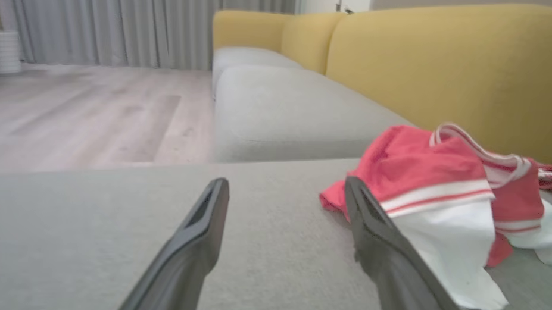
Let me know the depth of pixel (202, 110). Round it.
Looks like 198 centimeters.
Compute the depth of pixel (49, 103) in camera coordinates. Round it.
188 centimeters.
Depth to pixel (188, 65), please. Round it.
Maybe 349 centimeters.
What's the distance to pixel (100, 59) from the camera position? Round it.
Pixel (100, 59) sits about 328 centimeters away.
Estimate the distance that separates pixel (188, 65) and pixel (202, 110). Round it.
About 178 centimeters apart.
